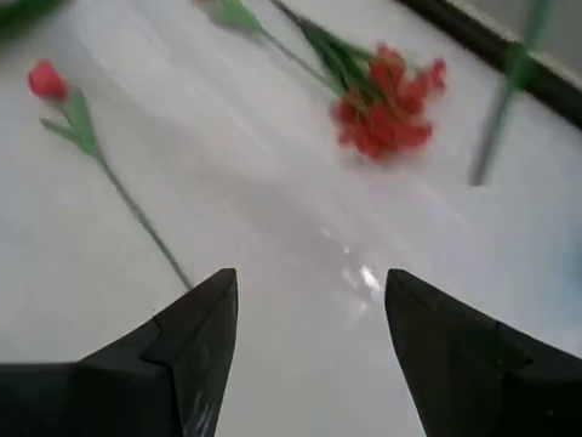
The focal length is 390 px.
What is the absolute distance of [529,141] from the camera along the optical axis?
1.186 feet

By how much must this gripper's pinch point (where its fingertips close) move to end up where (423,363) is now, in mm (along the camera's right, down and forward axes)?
(22, 12, -26)

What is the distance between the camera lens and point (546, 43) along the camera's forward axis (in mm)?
402

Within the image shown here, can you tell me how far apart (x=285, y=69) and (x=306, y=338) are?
28.3 centimetres

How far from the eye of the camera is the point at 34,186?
0.42 m

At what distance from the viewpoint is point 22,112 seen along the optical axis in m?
0.46

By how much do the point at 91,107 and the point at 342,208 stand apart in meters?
0.32

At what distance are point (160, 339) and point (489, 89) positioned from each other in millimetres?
415

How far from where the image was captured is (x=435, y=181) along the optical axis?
1.179 ft

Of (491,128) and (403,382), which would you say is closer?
(403,382)

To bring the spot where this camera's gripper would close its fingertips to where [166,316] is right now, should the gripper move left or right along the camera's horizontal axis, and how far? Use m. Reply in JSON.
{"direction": "left", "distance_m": 0.030}

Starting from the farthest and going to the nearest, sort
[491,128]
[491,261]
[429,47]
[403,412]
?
[429,47]
[491,128]
[491,261]
[403,412]

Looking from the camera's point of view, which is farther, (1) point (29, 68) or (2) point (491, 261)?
(1) point (29, 68)

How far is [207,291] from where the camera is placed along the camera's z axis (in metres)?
0.09

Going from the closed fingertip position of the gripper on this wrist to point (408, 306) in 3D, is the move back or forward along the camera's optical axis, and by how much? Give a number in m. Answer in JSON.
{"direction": "back", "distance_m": 0.020}

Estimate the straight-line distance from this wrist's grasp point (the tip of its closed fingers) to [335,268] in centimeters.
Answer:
23.6

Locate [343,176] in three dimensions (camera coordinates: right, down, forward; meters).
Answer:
(0.050, -0.040, 0.373)

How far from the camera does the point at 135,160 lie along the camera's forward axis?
0.41 metres

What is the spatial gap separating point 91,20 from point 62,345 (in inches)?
16.25

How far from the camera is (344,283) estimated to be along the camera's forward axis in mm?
336

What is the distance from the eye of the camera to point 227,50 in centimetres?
45.2

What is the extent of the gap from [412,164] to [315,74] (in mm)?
146

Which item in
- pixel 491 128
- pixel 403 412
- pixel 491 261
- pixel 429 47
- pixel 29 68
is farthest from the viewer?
pixel 29 68

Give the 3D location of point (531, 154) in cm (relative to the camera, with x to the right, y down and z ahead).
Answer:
(21.6, -5.7, 35.7)

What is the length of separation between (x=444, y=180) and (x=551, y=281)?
4.60 inches

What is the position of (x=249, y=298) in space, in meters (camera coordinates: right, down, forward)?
(-0.037, 0.070, 0.341)
